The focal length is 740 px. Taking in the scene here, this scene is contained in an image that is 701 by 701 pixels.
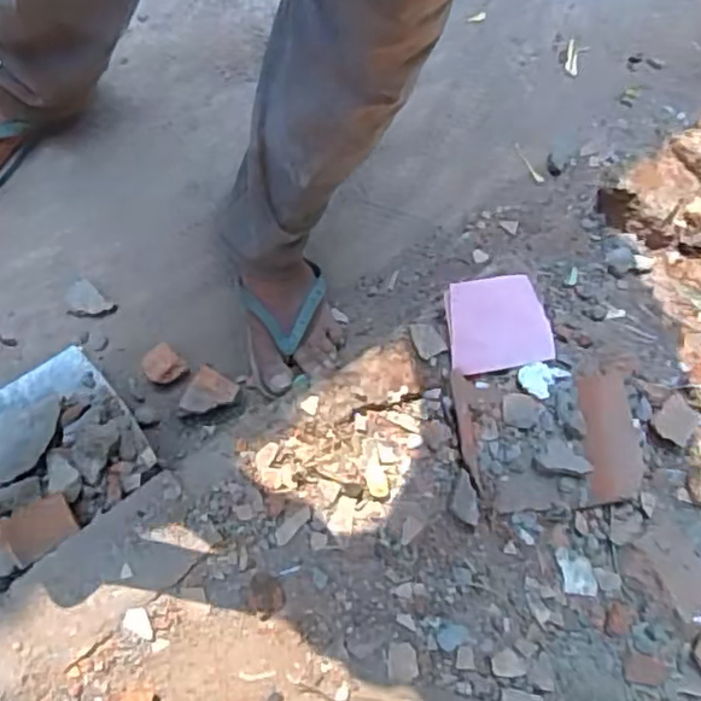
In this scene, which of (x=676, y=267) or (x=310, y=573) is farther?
(x=676, y=267)

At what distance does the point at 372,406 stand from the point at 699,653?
0.379m

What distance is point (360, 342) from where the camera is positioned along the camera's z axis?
3.018 feet

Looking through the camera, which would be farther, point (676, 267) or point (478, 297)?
point (676, 267)

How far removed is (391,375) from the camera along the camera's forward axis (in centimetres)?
77.8

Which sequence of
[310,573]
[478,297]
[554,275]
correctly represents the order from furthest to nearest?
1. [554,275]
2. [478,297]
3. [310,573]

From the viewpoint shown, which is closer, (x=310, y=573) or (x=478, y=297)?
(x=310, y=573)

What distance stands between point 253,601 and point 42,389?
0.303m

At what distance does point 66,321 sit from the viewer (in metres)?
0.843

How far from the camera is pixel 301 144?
0.703 m

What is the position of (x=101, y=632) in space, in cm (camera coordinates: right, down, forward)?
(-21.9, 24.3, 63.7)

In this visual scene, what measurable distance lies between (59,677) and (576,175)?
2.944 ft

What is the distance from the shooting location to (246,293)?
2.888 ft

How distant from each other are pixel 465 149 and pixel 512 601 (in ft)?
2.042

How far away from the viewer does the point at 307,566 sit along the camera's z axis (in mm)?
715

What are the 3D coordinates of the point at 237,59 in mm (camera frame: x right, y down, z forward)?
(-167, -421, 1021)

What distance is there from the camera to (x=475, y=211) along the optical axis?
3.411 feet

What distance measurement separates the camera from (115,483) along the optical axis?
69.4cm

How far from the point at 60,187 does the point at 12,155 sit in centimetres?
7.0

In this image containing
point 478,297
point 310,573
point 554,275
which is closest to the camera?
point 310,573

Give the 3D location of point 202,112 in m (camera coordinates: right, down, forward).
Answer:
(-0.210, -0.332, 0.987)

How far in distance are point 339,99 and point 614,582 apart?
20.96 inches

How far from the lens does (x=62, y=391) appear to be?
738 mm
